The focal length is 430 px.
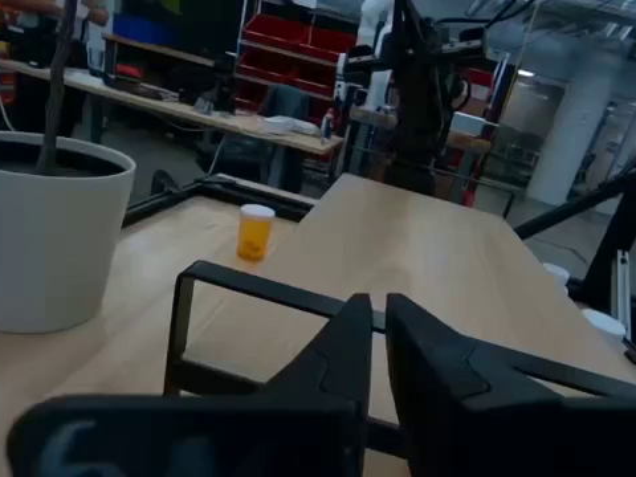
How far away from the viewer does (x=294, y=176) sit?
2.68 metres

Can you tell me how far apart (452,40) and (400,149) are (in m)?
0.17

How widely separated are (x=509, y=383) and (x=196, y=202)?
2.399ft

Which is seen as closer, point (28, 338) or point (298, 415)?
point (298, 415)

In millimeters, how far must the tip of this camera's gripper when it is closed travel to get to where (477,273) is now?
213

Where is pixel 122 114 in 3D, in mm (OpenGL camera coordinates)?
(-1568, 998, -3552)

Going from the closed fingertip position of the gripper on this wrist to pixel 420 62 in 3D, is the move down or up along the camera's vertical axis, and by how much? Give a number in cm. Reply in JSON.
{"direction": "up", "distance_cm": 23.7}

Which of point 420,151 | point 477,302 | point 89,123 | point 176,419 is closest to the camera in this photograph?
point 176,419

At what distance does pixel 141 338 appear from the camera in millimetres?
379

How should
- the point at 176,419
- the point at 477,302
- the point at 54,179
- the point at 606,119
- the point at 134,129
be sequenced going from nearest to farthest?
the point at 176,419, the point at 477,302, the point at 54,179, the point at 134,129, the point at 606,119

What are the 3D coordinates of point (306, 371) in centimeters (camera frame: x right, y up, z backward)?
(-0.2, -2.1, -6.6)

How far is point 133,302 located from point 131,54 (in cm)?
454.5

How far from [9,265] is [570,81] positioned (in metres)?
5.14

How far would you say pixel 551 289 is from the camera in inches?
11.72

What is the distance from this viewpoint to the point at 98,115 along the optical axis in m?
3.18

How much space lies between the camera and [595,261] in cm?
71.8

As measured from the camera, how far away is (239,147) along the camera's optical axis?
2720 mm

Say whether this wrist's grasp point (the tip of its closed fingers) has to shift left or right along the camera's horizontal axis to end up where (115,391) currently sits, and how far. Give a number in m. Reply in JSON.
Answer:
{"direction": "left", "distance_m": 0.162}

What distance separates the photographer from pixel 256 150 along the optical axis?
2740 mm

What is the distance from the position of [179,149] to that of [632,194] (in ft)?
10.84

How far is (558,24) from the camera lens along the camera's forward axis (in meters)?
4.20

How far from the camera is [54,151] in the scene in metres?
0.36

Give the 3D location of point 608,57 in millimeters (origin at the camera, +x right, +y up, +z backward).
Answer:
(2949, 1835, -4143)

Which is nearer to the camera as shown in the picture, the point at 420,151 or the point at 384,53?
the point at 384,53

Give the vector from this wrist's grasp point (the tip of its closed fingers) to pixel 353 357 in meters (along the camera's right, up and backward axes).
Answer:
(-0.011, 0.000, 0.038)

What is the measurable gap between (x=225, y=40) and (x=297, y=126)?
2.44 metres

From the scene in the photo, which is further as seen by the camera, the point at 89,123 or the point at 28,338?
the point at 89,123
